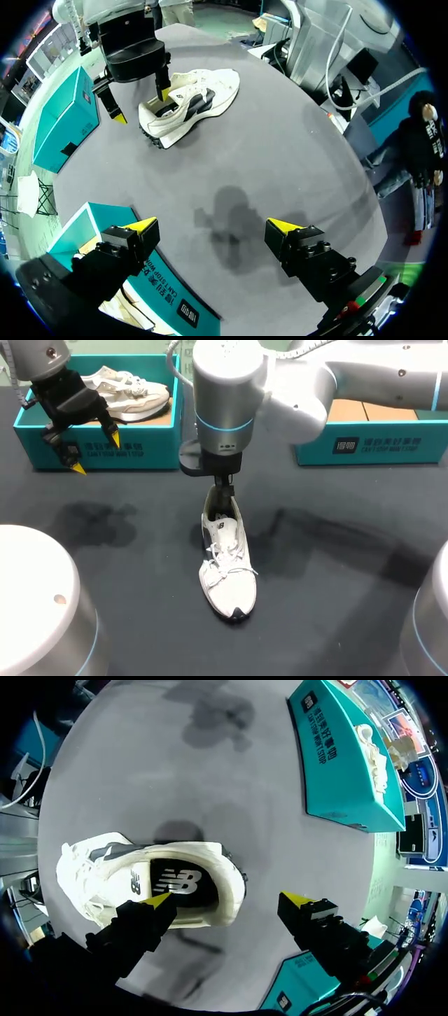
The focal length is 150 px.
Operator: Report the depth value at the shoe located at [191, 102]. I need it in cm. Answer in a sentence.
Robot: The depth is 28.4 cm.
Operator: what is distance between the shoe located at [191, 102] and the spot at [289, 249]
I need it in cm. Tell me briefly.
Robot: ~29.8 cm
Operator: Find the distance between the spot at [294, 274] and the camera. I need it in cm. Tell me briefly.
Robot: Approximately 6.0 cm.
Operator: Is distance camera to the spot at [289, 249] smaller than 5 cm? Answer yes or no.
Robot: No
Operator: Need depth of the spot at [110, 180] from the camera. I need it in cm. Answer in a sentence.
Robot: The camera is 31.5 cm from the spot at [110, 180].
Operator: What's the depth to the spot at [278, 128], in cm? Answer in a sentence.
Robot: I'd estimate 35.7 cm.
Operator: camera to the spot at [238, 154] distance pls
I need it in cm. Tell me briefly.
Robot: 33.6 cm, roughly.
